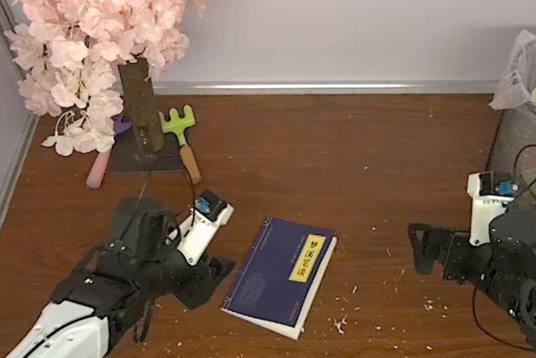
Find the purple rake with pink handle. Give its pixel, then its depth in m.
(96, 175), 1.075 m
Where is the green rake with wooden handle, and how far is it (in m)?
(176, 123), 1.160 m
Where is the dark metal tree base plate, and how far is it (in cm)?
(133, 151), 113.1 cm
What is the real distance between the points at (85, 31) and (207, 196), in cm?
24.7
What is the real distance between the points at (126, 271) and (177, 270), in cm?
9.3
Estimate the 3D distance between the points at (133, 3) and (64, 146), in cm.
22.1
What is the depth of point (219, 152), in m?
1.136
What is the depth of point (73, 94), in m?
0.739
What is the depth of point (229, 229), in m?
0.773
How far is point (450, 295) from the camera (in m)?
0.944
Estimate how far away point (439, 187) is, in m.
1.082
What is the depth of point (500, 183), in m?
0.704
